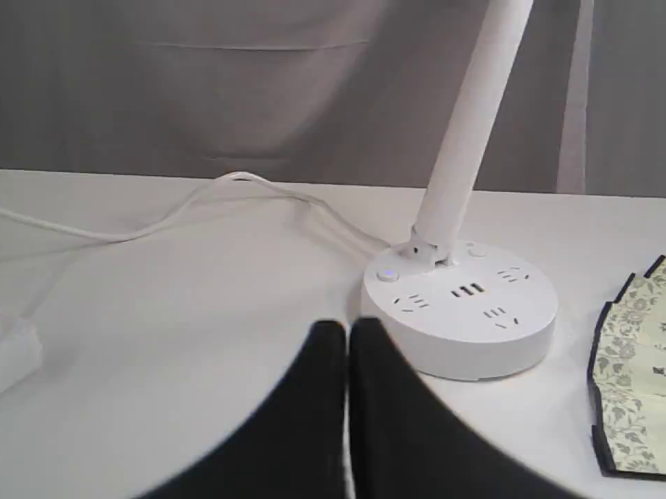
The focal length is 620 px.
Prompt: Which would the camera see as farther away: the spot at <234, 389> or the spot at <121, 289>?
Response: the spot at <121, 289>

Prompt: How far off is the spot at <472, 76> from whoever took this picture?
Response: around 402 millimeters

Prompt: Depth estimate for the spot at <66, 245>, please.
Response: around 580 millimeters

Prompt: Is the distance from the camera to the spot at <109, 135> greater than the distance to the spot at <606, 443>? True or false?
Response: true

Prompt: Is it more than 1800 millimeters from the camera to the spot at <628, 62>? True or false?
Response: false

